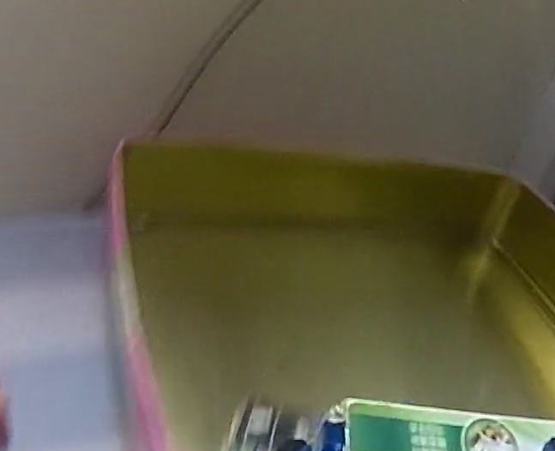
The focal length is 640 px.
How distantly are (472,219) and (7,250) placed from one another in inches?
13.20

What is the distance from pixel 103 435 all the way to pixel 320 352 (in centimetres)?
13.4

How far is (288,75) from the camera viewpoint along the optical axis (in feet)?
1.438

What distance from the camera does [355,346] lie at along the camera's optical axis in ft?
1.197

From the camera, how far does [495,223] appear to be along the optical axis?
0.481 meters

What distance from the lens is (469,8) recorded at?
0.472 metres

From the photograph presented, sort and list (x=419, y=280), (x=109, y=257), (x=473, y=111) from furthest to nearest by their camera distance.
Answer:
1. (x=473, y=111)
2. (x=419, y=280)
3. (x=109, y=257)

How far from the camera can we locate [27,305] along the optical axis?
0.332 meters

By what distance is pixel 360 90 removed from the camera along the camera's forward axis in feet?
1.558

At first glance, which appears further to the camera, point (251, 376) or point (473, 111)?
point (473, 111)

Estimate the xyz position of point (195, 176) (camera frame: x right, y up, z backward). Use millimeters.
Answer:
(-52, 31, -398)

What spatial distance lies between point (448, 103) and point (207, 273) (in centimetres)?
26.5

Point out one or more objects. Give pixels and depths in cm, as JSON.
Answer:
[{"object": "pink tin", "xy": [354, 286], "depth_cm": 41.5}]

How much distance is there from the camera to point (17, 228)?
1.283ft

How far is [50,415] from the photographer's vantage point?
0.272 m

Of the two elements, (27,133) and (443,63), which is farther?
(443,63)

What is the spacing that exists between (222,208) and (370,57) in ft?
0.515

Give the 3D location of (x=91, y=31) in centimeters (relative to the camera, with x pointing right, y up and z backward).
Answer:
(-11.2, 11.4, -35.5)
